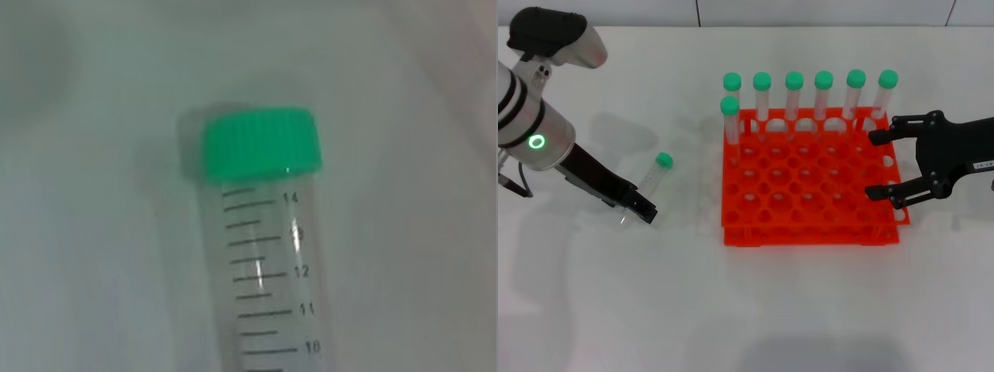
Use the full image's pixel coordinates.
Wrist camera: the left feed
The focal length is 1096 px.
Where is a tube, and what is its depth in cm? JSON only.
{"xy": [273, 325], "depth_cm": 19.5}
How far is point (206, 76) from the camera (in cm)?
20.9
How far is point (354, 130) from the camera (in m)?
0.21
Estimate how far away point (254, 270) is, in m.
0.20
